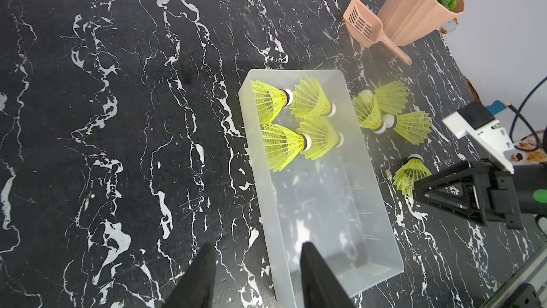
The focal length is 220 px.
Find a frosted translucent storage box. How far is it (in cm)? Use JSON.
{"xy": [322, 203], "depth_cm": 34.3}
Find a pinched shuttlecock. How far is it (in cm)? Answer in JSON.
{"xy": [274, 98], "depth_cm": 30.1}
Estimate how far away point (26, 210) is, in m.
0.224
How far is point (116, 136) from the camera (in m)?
0.272
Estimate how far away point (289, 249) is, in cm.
30.4
